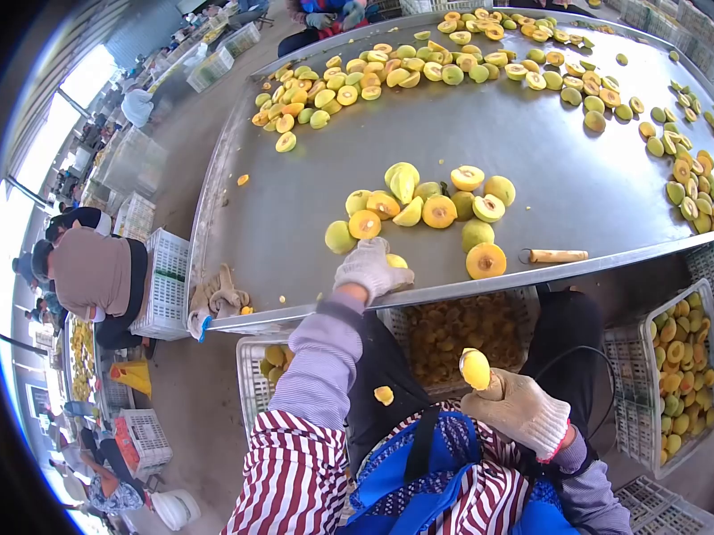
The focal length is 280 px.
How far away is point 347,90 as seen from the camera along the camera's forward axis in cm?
66.8

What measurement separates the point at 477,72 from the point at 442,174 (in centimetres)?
36.1

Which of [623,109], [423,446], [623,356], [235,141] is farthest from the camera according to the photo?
[235,141]

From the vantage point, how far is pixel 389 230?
1.754 ft

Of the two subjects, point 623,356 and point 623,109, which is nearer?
point 623,109

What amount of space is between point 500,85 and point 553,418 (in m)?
0.77

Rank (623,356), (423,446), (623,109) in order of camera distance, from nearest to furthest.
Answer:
1. (423,446)
2. (623,109)
3. (623,356)

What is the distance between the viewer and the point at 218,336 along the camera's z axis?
1.09m

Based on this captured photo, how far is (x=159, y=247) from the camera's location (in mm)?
1146

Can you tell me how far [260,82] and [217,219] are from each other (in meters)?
0.73

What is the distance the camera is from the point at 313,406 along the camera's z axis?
10.96 inches

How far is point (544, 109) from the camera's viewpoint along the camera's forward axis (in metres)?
0.48

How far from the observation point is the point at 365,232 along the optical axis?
0.52 metres

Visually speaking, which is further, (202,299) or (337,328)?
(202,299)

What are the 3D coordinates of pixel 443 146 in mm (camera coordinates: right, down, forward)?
(182, -272, 546)

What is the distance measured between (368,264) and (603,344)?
2.742 feet

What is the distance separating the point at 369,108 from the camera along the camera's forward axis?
26.50 inches

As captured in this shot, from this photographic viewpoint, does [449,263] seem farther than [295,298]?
No

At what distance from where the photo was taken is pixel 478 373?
0.744 feet

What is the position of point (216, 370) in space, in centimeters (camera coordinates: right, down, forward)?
(-68.4, 47.2, 110.9)

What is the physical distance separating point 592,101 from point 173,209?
90.86 inches

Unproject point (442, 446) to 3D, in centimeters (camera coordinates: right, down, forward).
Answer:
(11.0, 25.8, 31.7)

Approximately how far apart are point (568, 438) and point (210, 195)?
100.3 cm
